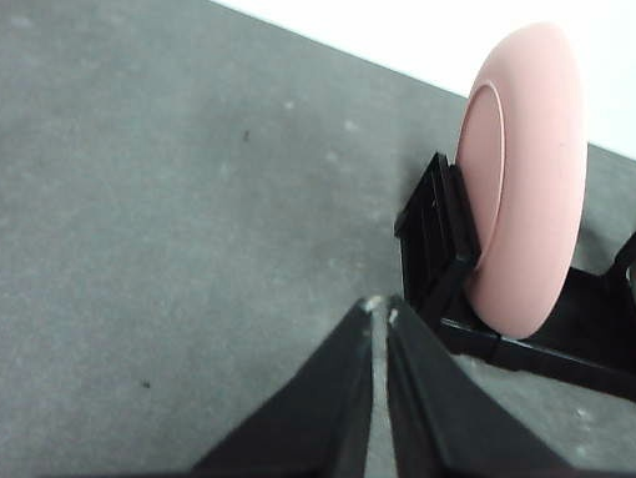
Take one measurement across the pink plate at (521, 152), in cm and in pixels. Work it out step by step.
Real size ~ 17.7 cm
Edges: (521, 29), (521, 337)
Apparent size = 337 - 29 = 308 px
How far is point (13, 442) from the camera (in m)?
0.23
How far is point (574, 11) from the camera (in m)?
0.72
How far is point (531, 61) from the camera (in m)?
0.30
